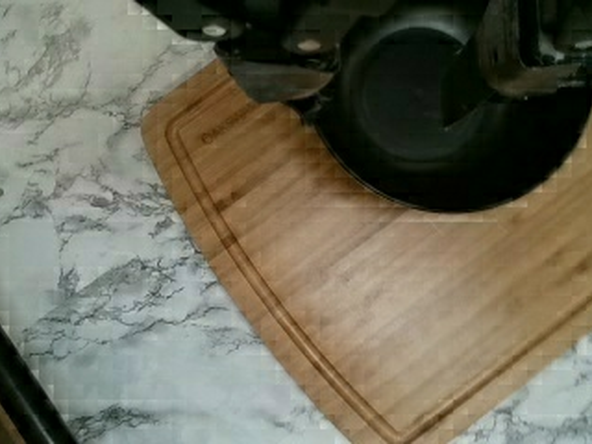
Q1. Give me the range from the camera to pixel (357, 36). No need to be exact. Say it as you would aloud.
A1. three hundred seventy-two millimetres

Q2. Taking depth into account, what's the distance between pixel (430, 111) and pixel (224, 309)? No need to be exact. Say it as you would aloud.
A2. one hundred ninety-two millimetres

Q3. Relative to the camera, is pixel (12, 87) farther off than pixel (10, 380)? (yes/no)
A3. yes

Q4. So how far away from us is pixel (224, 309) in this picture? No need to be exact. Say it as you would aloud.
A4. three hundred ninety-one millimetres

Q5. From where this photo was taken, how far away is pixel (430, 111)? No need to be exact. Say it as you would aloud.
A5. three hundred eighty-three millimetres

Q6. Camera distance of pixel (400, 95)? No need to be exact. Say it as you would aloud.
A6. three hundred eighty-one millimetres

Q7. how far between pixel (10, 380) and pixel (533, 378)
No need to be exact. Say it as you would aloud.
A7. three hundred thirty-two millimetres

